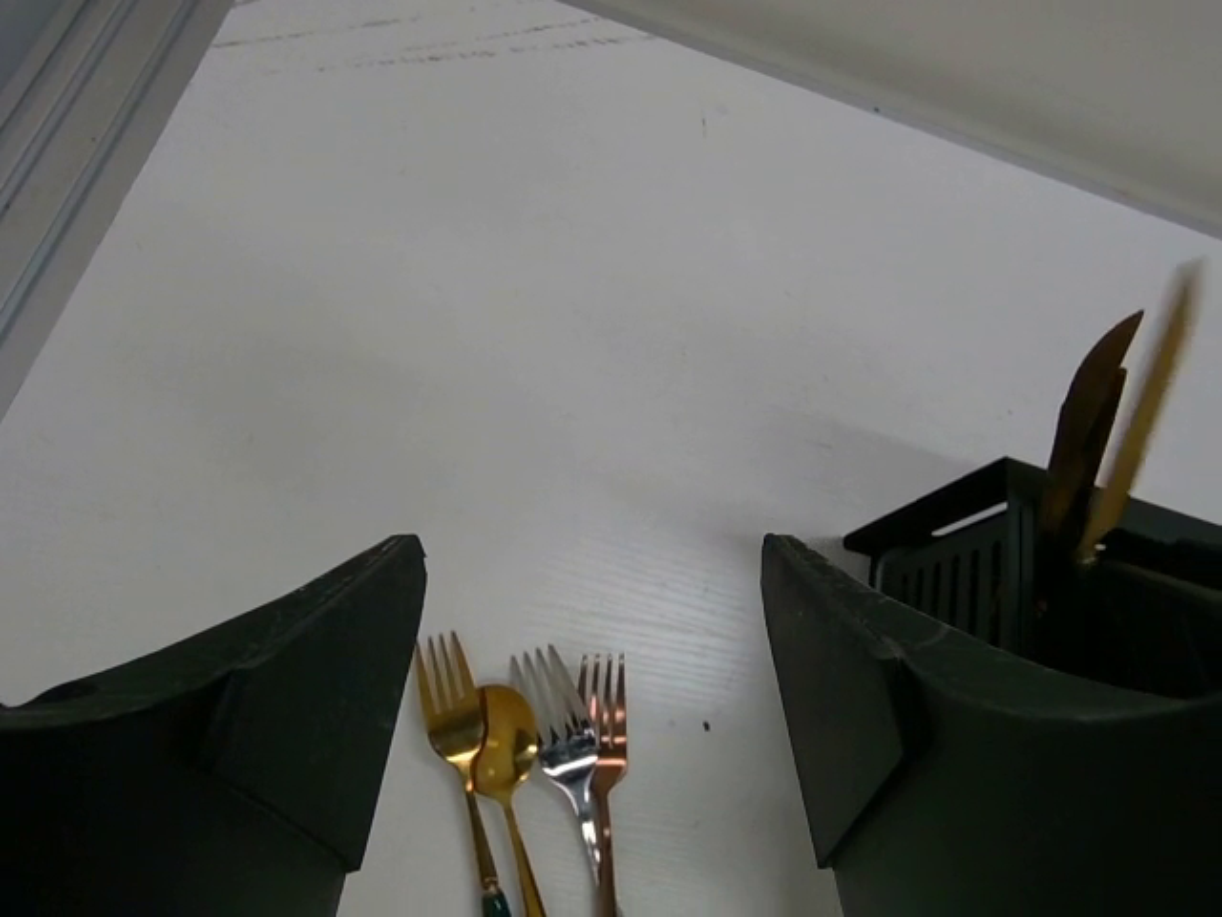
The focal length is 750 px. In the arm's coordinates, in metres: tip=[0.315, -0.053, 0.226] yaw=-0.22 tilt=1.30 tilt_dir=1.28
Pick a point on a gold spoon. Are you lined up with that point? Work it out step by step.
Gold spoon: at (510, 744)
Where the gripper would land if lowered vertically: (492, 682)
Error right in the image ≈ 0.009 m
Error up in the image ≈ -0.027 m
Image right, in the arm's axes = (cos(yaw), sin(yaw)) = (cos(-0.22), sin(-0.22)) = (0.976, -0.218)
Image up, in the arm's axes = (-sin(yaw), cos(yaw)) = (0.218, 0.976)
Move = error right · image right + error up · image up = 0.009 · (0.976, -0.218) + (-0.027) · (0.218, 0.976) = (0.003, -0.028) m
New position = tip + move = (0.315, -0.053) + (0.003, -0.028) = (0.318, -0.081) m
Length of the move = √(0.003² + (-0.028)²) = 0.028 m
Lined up (within 0.02 m)? 0.028 ≥ 0.02, so no
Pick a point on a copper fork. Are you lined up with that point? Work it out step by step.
Copper fork: at (600, 679)
Where the gripper would land if lowered vertically: (492, 682)
Error right in the image ≈ 0.051 m
Error up in the image ≈ 0.003 m
Image right, in the arm's axes = (cos(yaw), sin(yaw)) = (cos(-0.22), sin(-0.22)) = (0.976, -0.218)
Image up, in the arm's axes = (-sin(yaw), cos(yaw)) = (0.218, 0.976)
Move = error right · image right + error up · image up = 0.051 · (0.976, -0.218) + 0.003 · (0.218, 0.976) = (0.050, -0.008) m
New position = tip + move = (0.315, -0.053) + (0.050, -0.008) = (0.365, -0.061) m
Length of the move = √(0.050² + (-0.008)²) = 0.051 m
Lined up (within 0.02 m)? 0.051 ≥ 0.02, so no
